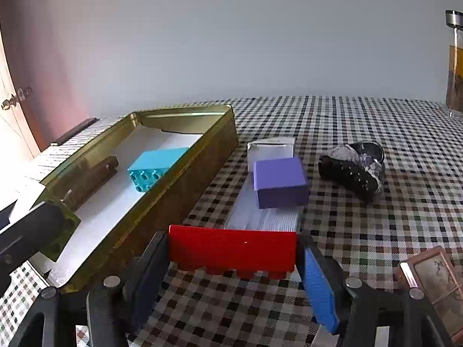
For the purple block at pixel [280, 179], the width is 37 millimetres.
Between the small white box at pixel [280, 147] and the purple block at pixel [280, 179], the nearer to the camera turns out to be the purple block.
